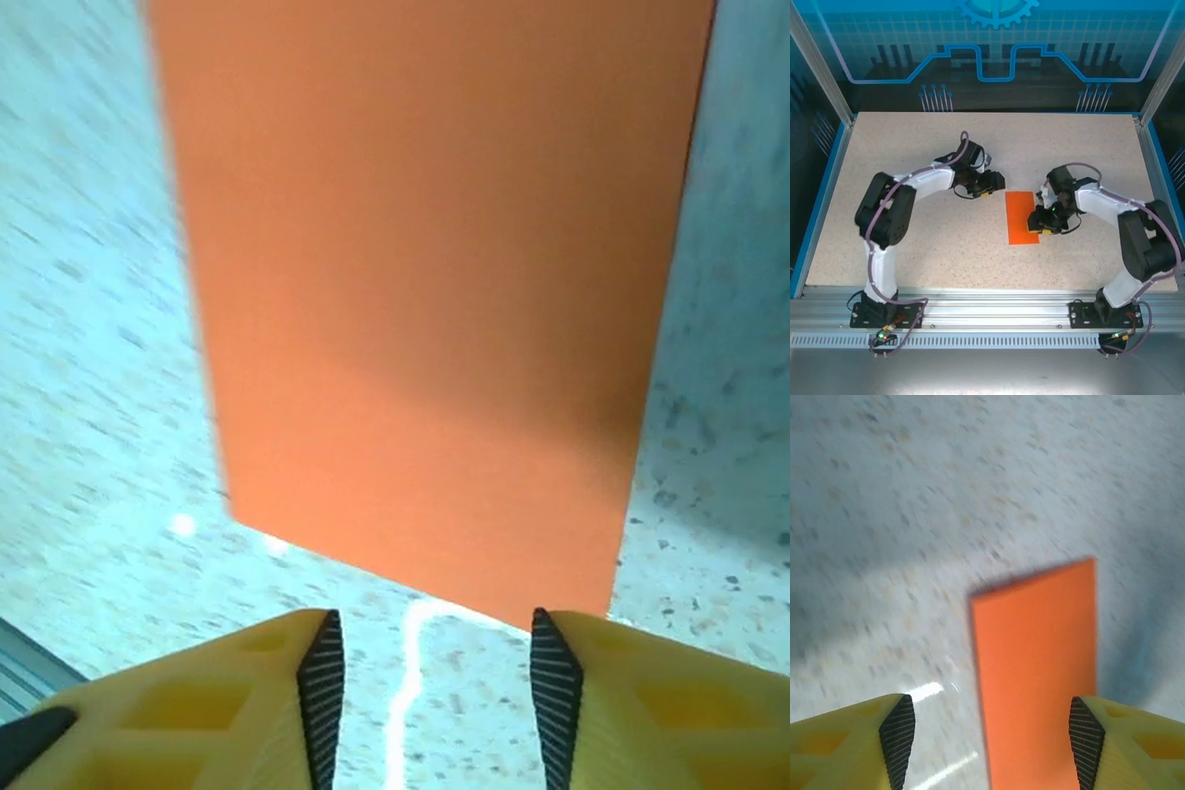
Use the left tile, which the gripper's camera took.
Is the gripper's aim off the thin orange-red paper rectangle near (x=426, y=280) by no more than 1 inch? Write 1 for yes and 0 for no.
0

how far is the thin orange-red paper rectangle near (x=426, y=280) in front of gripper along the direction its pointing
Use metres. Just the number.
0.038

